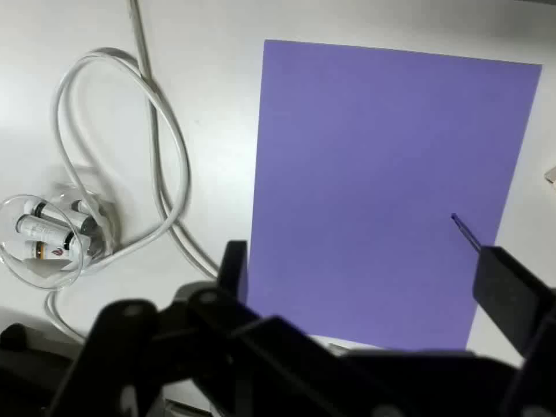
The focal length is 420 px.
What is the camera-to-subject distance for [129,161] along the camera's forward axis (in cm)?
50.1

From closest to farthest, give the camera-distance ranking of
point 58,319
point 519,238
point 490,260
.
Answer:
point 490,260
point 519,238
point 58,319

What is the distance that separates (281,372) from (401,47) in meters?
0.384

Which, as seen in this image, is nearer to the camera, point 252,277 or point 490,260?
point 490,260

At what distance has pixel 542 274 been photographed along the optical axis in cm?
43.6

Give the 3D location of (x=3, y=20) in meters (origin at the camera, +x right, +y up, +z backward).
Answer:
(-0.306, 0.210, -0.480)

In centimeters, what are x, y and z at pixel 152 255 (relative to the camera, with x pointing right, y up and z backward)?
(-15.8, -5.9, -53.6)

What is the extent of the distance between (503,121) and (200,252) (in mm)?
358

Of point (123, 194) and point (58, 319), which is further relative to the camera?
point (58, 319)

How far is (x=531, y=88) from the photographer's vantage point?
386 mm

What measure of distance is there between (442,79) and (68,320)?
1.867 ft

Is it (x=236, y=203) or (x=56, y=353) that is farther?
(x=56, y=353)

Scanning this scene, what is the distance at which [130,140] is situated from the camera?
492mm

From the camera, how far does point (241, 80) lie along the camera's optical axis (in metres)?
0.443

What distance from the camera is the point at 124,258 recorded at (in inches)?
21.56

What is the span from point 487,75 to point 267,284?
323 millimetres

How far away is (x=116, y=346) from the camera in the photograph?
0.095 m

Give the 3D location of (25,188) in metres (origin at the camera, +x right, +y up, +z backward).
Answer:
(-0.322, 0.025, -0.546)

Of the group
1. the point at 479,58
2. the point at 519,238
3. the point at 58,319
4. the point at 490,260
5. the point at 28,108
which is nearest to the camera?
the point at 490,260

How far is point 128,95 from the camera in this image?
47.5 cm

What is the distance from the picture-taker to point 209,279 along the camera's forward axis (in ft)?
1.734

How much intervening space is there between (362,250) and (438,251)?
80 millimetres

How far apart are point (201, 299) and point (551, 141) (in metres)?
0.405
